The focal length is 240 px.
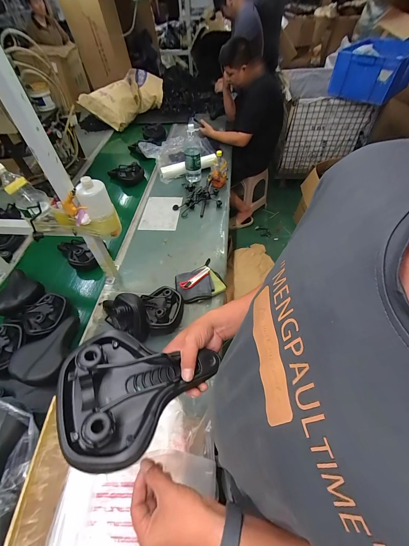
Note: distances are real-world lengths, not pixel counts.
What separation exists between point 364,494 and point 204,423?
1.604 ft

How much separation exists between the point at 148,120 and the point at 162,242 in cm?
182.1

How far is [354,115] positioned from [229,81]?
112.7cm

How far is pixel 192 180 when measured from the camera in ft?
5.10

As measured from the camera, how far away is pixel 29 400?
77.6 cm

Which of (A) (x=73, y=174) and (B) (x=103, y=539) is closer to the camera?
(B) (x=103, y=539)

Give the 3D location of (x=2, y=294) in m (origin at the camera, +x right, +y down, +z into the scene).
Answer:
(-0.823, 0.086, 0.979)

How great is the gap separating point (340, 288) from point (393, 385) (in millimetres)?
77

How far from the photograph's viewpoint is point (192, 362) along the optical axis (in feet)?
1.34

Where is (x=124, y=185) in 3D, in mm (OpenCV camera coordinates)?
(-534, -588, 1607)

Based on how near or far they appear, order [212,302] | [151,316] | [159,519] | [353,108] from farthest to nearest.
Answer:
1. [353,108]
2. [212,302]
3. [151,316]
4. [159,519]

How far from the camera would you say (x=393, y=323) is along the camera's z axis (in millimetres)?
161

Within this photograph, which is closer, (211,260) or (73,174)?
(211,260)

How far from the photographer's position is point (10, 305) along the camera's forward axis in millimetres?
942

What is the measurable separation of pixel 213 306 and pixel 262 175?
1567 mm

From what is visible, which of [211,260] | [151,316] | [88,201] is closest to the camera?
[88,201]

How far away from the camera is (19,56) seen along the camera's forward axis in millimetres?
1497

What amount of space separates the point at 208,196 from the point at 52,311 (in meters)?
0.99

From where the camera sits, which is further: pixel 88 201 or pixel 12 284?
pixel 12 284

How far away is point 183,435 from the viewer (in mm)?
640

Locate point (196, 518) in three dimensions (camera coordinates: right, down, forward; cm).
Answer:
(-1.1, 32.2, 32.1)

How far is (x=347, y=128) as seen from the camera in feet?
6.93

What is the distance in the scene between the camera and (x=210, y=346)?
1.512 ft
